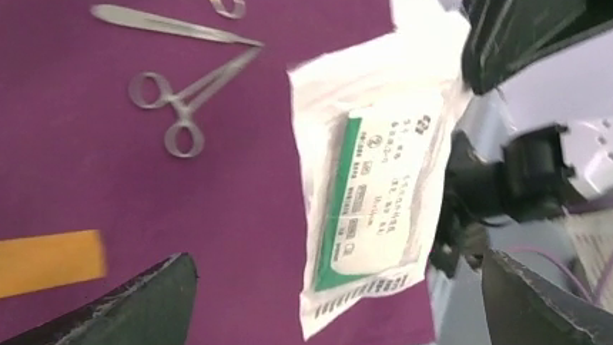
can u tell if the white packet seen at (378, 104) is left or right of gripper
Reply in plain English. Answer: Horizontally, the white packet seen at (378, 104) is offset from the gripper to the right.
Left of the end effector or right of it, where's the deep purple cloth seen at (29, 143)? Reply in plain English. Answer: Horizontally, the deep purple cloth seen at (29, 143) is offset from the gripper to the left.
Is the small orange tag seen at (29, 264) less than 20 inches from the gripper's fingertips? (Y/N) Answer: Y
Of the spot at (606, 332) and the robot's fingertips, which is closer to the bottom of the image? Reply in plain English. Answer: The spot at (606, 332) is nearer the bottom of the image than the robot's fingertips.
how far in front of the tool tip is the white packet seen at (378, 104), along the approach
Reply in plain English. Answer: The approach-axis offset between the TCP and the white packet seen at (378, 104) is 1.1 inches.
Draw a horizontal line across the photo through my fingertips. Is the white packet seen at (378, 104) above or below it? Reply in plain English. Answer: In the photo, the white packet seen at (378, 104) is above the fingertips.
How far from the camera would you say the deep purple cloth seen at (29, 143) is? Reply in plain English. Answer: As far as I can tell, the deep purple cloth seen at (29, 143) is 10.7 inches from the camera.
